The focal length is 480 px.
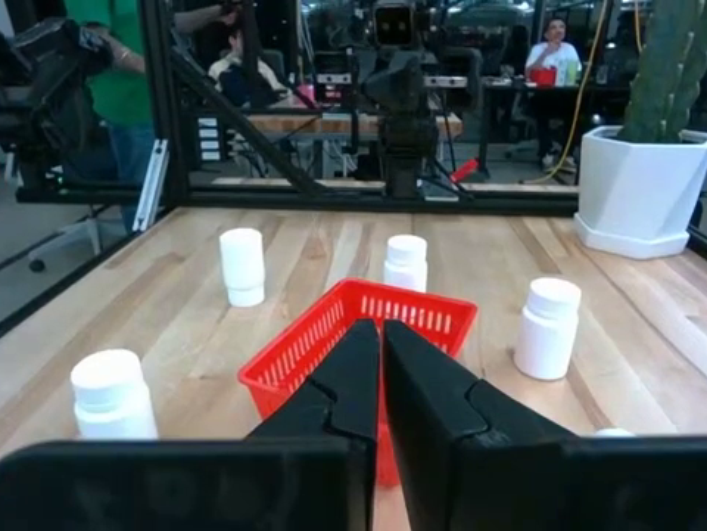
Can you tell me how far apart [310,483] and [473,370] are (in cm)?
37.2

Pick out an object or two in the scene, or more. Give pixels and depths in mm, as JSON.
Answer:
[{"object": "basket", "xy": [299, 348], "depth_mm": 327}]

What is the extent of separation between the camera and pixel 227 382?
1.210 feet

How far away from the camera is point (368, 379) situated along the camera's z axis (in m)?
0.075

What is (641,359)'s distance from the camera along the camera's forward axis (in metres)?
0.399

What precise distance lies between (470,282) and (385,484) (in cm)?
29.1

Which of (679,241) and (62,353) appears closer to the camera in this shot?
(62,353)

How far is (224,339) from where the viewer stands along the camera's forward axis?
423 millimetres

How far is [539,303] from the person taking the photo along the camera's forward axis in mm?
355

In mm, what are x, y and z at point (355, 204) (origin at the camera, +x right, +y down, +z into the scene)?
(3, -95, 748)

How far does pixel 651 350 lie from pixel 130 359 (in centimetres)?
40.7

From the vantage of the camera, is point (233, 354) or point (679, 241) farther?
point (679, 241)

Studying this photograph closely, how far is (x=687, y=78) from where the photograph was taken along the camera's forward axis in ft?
1.737

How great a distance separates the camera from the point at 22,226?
3104mm

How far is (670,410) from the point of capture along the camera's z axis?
341mm

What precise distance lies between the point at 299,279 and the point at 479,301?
0.194 m

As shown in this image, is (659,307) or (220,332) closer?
(220,332)

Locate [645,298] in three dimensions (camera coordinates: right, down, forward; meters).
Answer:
(0.300, 0.034, 0.495)
